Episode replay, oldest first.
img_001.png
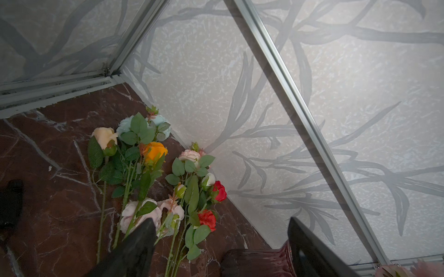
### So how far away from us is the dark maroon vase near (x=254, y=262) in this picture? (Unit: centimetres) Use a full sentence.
The camera is separated from the dark maroon vase near (x=254, y=262) by 40.7 centimeters.

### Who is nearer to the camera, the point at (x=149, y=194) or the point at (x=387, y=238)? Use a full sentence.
Of the two, the point at (x=149, y=194) and the point at (x=387, y=238), the one nearest the camera is the point at (x=149, y=194).

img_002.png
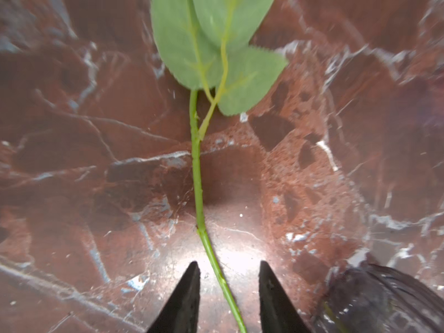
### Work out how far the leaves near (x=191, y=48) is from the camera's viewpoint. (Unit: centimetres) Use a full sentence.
The camera sees the leaves near (x=191, y=48) at a depth of 8.9 centimeters.

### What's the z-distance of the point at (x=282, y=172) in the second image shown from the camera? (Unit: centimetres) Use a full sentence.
Measured from the camera, the point at (x=282, y=172) in the second image shown is 13.1 centimeters away.

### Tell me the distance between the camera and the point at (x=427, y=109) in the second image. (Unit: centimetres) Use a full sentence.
Looking through the camera, the point at (x=427, y=109) in the second image is about 14.6 centimeters away.

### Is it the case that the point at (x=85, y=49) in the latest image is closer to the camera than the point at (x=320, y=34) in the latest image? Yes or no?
yes

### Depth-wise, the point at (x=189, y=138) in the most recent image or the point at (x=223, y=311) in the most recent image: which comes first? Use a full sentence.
For the point at (x=189, y=138) in the most recent image versus the point at (x=223, y=311) in the most recent image, closer to the camera is the point at (x=189, y=138) in the most recent image.

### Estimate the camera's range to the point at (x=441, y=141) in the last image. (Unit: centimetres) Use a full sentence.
The camera depth at the point at (x=441, y=141) in the last image is 15.4 centimeters.

